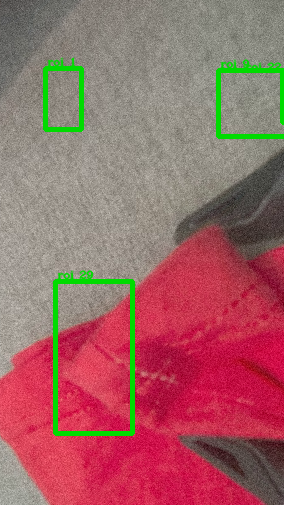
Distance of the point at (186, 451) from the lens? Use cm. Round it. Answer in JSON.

{"value_cm": 10}

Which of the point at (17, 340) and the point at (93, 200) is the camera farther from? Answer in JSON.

{"value": "point at (17, 340)"}

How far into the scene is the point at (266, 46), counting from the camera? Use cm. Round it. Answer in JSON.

{"value_cm": 9}

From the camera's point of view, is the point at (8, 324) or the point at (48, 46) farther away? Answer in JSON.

{"value": "point at (8, 324)"}

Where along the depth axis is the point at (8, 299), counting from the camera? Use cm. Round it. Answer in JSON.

{"value_cm": 14}

